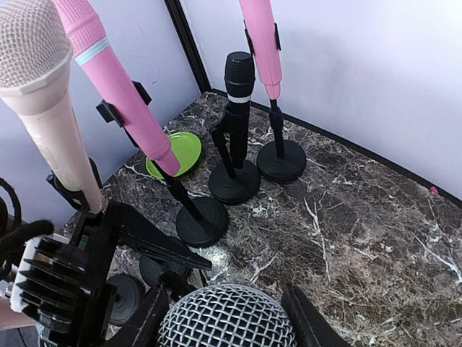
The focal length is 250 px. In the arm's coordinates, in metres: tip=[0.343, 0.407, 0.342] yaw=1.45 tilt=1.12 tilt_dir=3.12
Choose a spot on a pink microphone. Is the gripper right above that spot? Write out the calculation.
Pink microphone: at (262, 29)
Spot straight below the gripper: (271, 328)
Offset right in the picture ≈ 0.045 m (as if seen from straight overhead; perspective puts the point's pixel left of the landing spot)
Offset up in the picture ≈ 0.264 m
Picture right, in the arm's axes = (cos(yaw), sin(yaw)) = (cos(1.45), sin(1.45)) = (0.121, 0.993)
Picture up, in the arm's axes = (-sin(yaw), cos(yaw)) = (-0.993, 0.121)
Move = offset right × picture right + offset up × picture up = 0.045 × (0.121, 0.993) + 0.264 × (-0.993, 0.121) = (-0.257, 0.077) m
Goal = tip + move = (0.343, 0.407) + (-0.257, 0.077) = (0.086, 0.484) m
Distance to move = √((-0.257)² + 0.077²) = 0.268 m
Lined up (within 0.02 m)? 0.268 ≥ 0.02, so no
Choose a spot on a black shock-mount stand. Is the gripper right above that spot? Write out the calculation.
Black shock-mount stand: at (203, 220)
Spot straight below the gripper: (271, 328)
Offset right in the picture ≈ -0.114 m
Offset up in the picture ≈ 0.208 m
Picture right, in the arm's axes = (cos(yaw), sin(yaw)) = (cos(1.45), sin(1.45)) = (0.121, 0.993)
Picture up, in the arm's axes = (-sin(yaw), cos(yaw)) = (-0.993, 0.121)
Move = offset right × picture right + offset up × picture up = -0.114 × (0.121, 0.993) + 0.208 × (-0.993, 0.121) = (-0.220, -0.088) m
Goal = tip + move = (0.343, 0.407) + (-0.220, -0.088) = (0.123, 0.319) m
Distance to move = √((-0.220)² + (-0.088)²) = 0.237 m
Lined up (within 0.02 m)? 0.237 ≥ 0.02, so no
